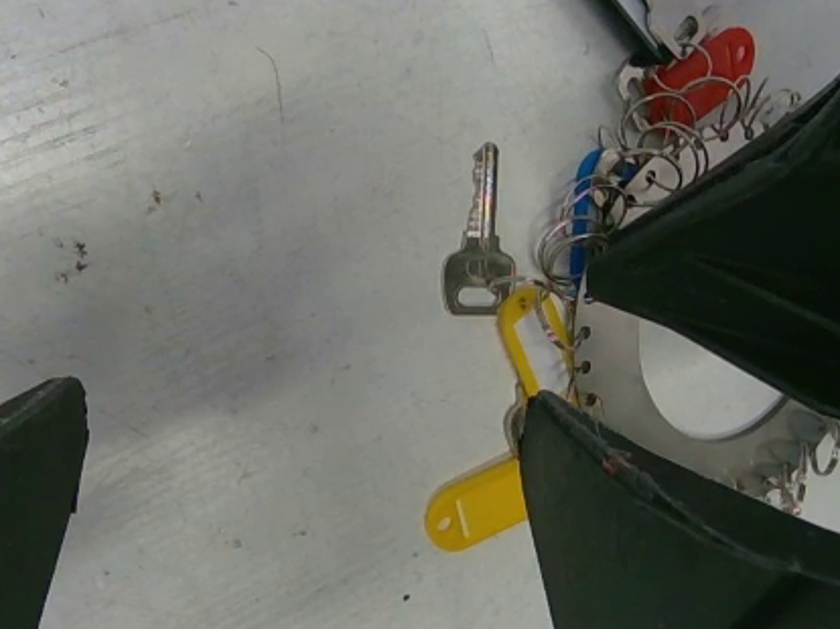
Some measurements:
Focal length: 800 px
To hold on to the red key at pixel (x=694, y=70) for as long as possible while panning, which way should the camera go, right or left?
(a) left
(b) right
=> (b) right
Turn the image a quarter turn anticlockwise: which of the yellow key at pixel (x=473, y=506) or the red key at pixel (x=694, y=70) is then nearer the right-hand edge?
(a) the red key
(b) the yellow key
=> (b) the yellow key
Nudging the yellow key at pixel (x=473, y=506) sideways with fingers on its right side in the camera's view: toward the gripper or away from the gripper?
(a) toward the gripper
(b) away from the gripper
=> (a) toward the gripper
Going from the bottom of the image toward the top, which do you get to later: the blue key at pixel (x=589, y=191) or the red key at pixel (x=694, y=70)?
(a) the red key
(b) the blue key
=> (a) the red key
